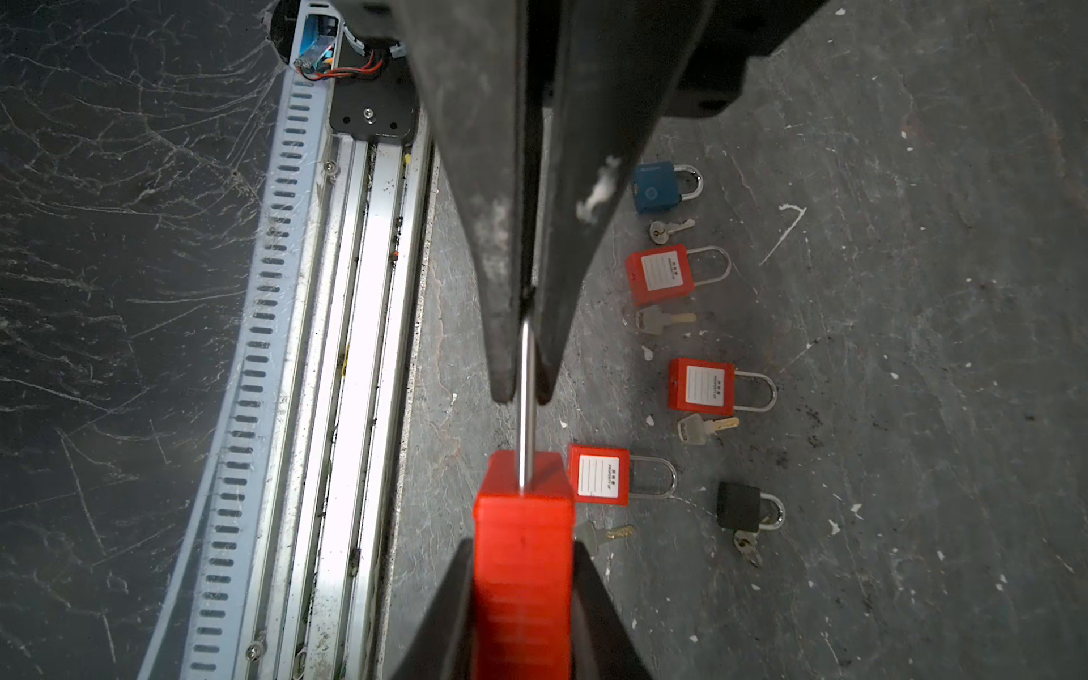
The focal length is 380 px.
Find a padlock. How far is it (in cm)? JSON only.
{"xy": [655, 187], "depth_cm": 32.7}
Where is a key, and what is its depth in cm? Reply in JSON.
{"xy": [651, 319], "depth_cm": 32.4}
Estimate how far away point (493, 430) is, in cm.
30.8
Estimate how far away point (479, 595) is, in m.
0.075
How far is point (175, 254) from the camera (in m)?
0.311
